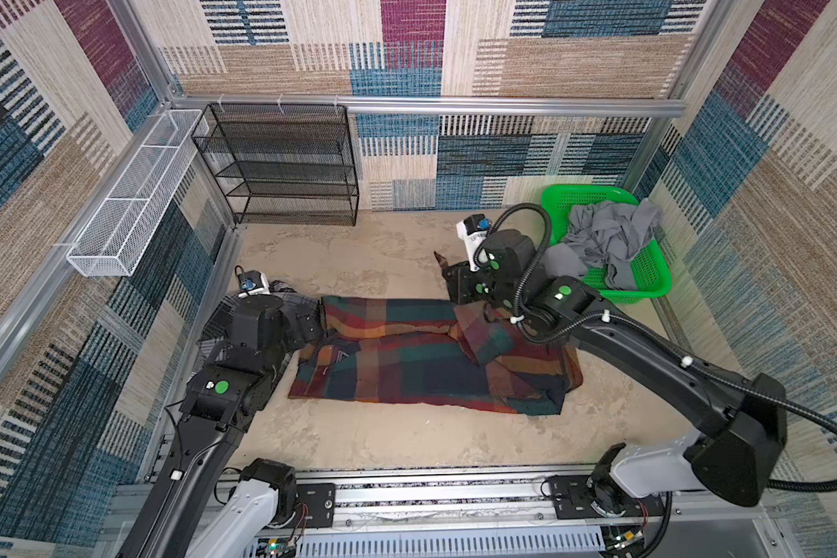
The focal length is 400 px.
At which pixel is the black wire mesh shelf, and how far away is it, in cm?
(276, 164), 113.0 cm
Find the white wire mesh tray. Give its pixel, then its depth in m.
(115, 240), 0.717 m
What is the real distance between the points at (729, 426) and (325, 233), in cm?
100.1
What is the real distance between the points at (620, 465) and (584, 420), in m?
0.227
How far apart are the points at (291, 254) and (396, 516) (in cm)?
70.6
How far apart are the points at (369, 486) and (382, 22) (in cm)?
93.8
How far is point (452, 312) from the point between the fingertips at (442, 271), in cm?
7.9
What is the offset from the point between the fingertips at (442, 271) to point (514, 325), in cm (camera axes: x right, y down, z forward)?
8.3, 6.5, -21.0
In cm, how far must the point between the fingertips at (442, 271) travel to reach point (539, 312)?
25.8
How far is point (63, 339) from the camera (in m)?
0.662
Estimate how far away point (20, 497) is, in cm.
58.2
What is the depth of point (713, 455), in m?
0.435
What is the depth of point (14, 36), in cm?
58.6
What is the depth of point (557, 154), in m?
1.131
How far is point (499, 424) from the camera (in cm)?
84.4
